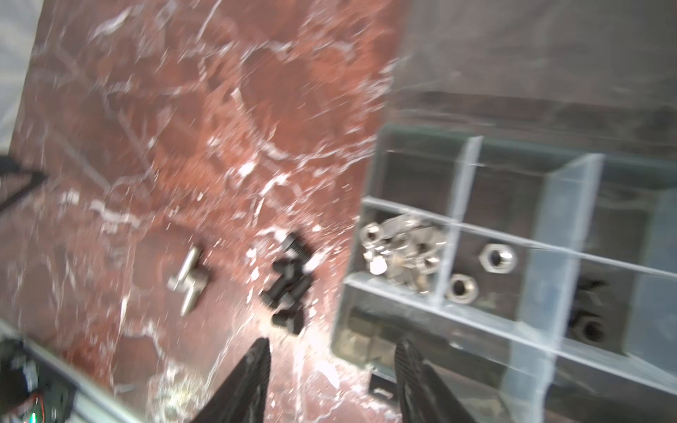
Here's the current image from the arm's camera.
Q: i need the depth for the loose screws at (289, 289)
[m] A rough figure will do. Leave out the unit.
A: 0.26
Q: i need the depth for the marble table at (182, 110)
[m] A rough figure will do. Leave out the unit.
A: 0.34
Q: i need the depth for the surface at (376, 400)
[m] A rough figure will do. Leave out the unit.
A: 0.24
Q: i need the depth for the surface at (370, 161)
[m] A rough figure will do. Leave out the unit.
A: 0.26
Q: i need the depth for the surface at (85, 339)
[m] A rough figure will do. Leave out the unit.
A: 0.36
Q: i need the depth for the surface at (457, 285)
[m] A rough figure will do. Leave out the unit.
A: 0.22
